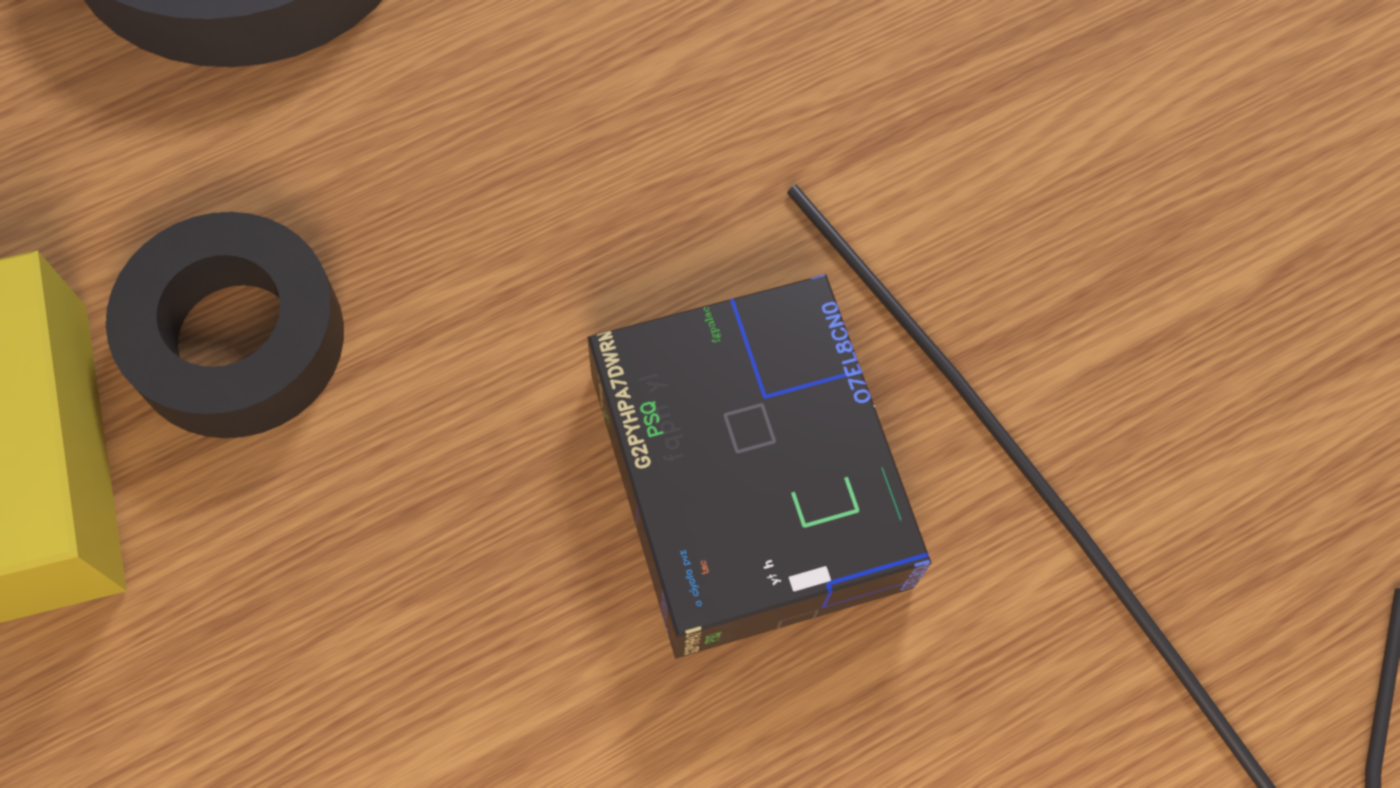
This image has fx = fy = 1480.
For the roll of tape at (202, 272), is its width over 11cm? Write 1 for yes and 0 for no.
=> 0
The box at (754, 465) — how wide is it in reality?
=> 7cm.
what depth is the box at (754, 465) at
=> 37cm.
